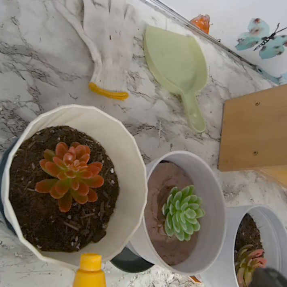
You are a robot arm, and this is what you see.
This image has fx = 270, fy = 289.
the green succulent seen at (183, 211) depth: 32 centimeters
the green succulent seen at (183, 211) width: 5 centimeters
the red-orange succulent seen at (70, 173) observed depth: 26 centimeters
camera-to-cream pot seen at (130, 173) distance: 30 centimeters
measured distance the cream pot seen at (130, 173) to the green succulent seen at (183, 211): 8 centimeters
